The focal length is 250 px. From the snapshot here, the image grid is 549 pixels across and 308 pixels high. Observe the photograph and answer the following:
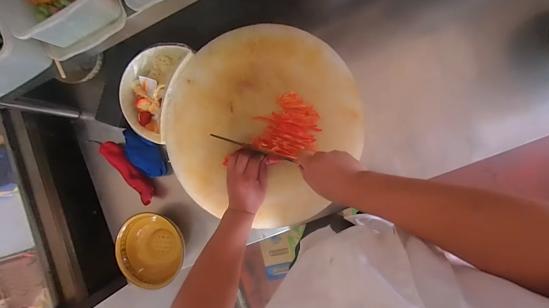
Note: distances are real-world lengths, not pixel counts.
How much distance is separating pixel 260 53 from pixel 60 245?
69.9cm

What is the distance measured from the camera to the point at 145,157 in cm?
66.8

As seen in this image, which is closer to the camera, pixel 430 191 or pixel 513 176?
pixel 430 191

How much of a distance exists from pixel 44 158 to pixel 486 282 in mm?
919

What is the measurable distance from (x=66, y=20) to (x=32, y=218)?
0.523 meters

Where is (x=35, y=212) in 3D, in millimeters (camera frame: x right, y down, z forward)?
(-613, 151, 649)

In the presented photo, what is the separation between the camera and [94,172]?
732 millimetres

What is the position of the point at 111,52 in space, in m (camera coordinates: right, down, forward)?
(-0.461, -0.286, 0.716)

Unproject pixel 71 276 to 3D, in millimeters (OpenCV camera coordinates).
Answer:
(-517, 312, 644)

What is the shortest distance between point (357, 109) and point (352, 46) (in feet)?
0.673

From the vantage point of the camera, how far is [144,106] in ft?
2.180

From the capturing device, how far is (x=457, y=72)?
22.96 inches

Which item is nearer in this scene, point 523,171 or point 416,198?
point 416,198

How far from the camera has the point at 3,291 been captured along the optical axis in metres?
1.427

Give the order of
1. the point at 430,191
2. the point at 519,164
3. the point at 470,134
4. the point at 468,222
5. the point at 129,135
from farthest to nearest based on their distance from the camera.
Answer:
1. the point at 519,164
2. the point at 129,135
3. the point at 470,134
4. the point at 430,191
5. the point at 468,222

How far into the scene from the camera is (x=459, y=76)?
0.577m

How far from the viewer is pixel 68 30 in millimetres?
449

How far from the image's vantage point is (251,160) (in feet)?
1.746

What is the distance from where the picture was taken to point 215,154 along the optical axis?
2.014 ft

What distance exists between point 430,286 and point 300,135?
380mm

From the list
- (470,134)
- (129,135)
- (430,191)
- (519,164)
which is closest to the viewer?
(430,191)

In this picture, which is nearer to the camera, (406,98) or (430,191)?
(430,191)

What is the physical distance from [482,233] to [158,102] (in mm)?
680
